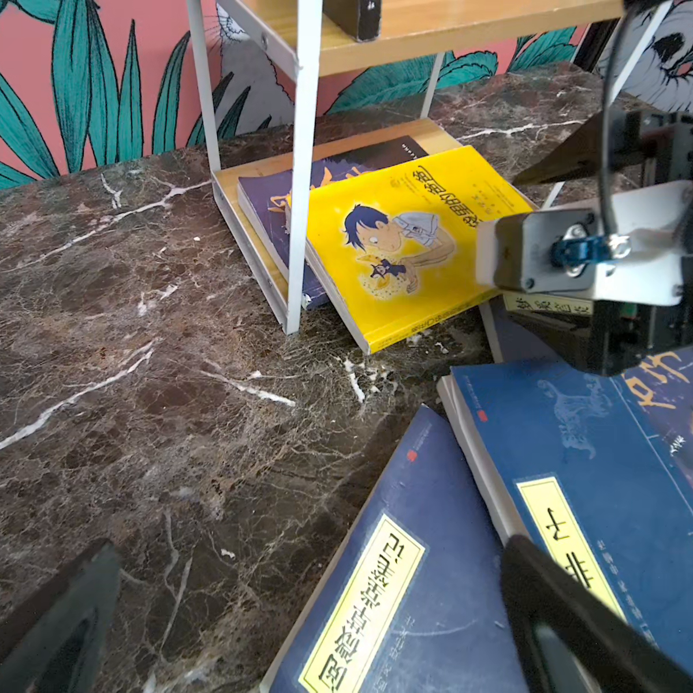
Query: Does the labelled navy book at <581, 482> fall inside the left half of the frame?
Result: No.
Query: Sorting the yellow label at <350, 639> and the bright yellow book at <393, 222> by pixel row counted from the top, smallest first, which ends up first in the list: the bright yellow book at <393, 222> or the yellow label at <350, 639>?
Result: The bright yellow book.
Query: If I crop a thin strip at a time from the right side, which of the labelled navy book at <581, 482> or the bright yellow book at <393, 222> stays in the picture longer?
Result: The bright yellow book.
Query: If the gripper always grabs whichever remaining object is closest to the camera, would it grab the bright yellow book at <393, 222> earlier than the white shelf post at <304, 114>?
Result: No.
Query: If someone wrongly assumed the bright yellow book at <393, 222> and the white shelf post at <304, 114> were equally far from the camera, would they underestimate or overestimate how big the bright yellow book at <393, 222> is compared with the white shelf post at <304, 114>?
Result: Underestimate.
